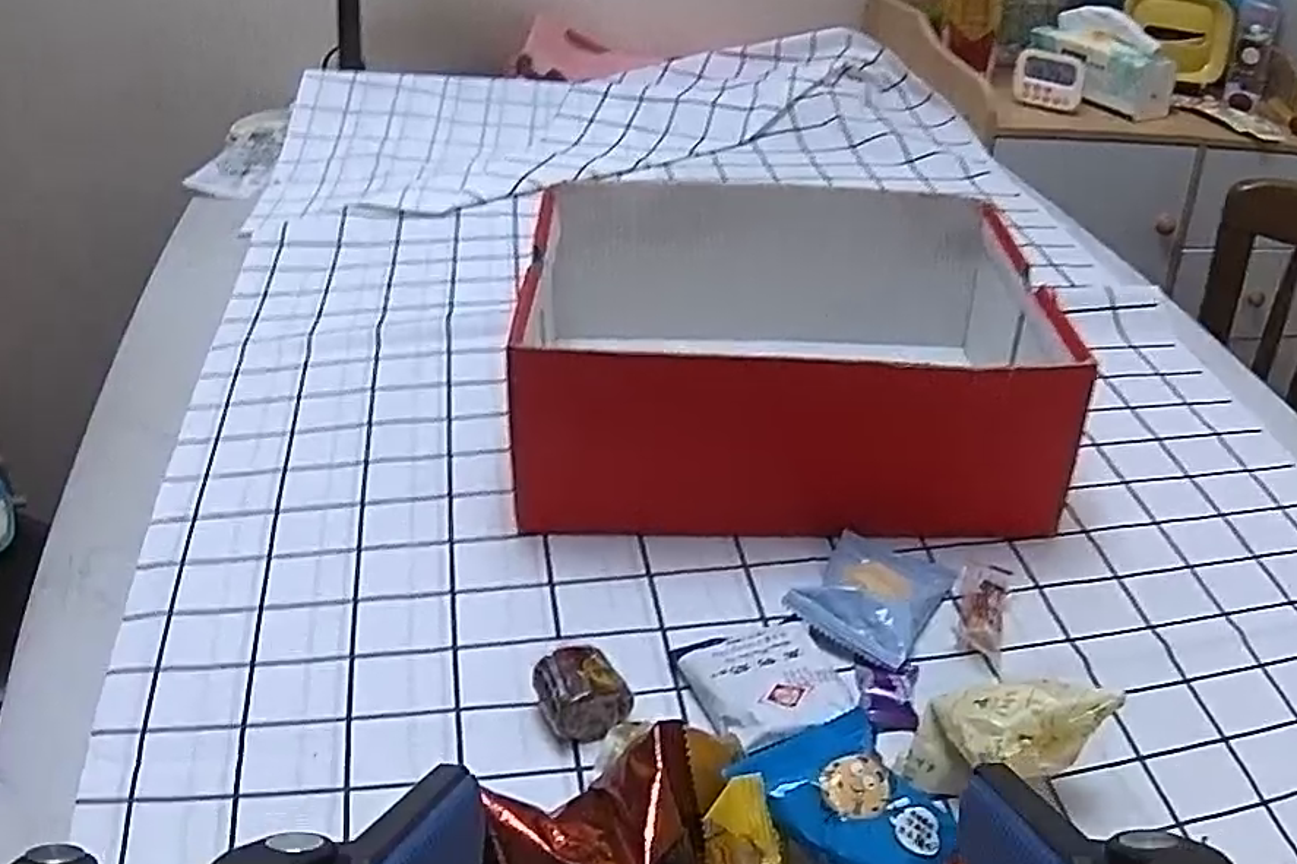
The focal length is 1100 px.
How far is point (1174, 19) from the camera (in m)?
1.22
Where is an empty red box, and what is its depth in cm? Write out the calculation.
Position in the image: (802, 443)
Edges: (506, 356), (1094, 359)
Apparent size = sqrt((1094 - 506)**2 + (359 - 356)**2) = 588 px
Actual size ~ 28.6 cm
Distance = focal length * actual size / apparent size = 1100 * 28.6 / 588 = 53.5 cm
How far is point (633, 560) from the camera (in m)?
0.54
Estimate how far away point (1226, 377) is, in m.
0.73
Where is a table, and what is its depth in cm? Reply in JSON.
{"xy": [1248, 604], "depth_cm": 53.6}
